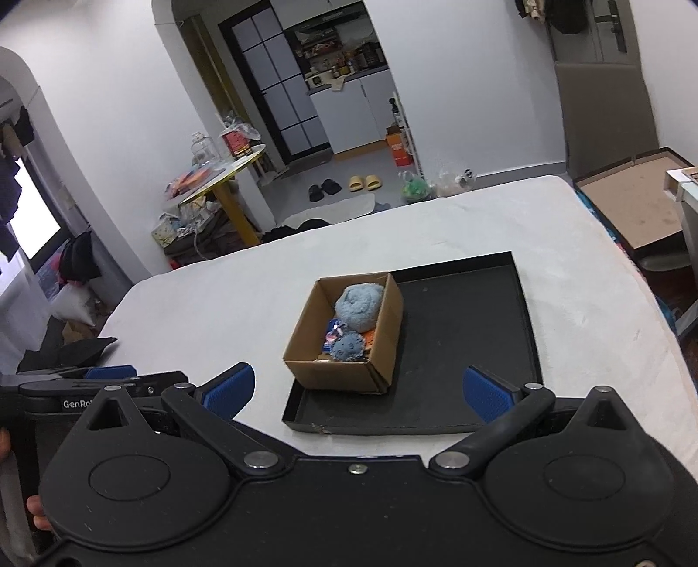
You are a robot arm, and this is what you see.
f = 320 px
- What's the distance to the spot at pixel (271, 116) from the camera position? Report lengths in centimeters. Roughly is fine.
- 314 cm
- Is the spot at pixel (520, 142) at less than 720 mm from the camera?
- No
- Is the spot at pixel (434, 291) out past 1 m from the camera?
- No
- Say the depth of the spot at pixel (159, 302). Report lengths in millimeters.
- 1081 mm
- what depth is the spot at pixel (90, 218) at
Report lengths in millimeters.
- 1400 mm
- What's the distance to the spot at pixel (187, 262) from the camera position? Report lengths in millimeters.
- 1671 mm
